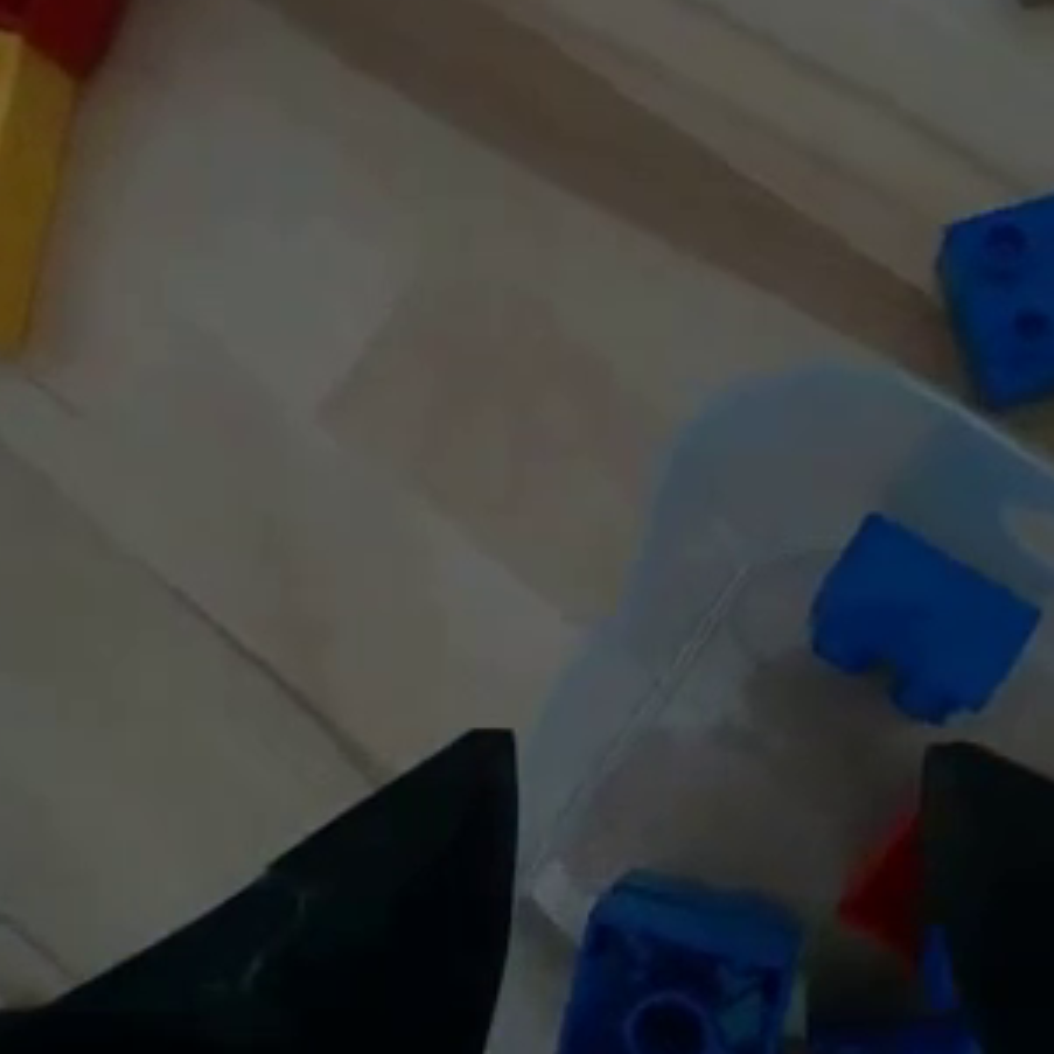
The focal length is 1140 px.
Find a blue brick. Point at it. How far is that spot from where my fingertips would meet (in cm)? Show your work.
Where the fingertips would meet: at (735, 773), depth ≈ 10.9 cm
Blue brick: at (681, 989), depth ≈ 17.1 cm
Ahead = object depth - fingertip depth = 17.1 - 10.9 = 6.2 cm
Right of the fingertips ≈ -0.2 cm
Down from the fingertips ≈ 4.3 cm
Distance = √(ahead² + right² + down²) = √(6.2² + (-0.2)² + 4.3²) = 7.5 cm
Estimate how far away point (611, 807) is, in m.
0.222
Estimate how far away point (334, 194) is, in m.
0.243
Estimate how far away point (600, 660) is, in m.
0.225
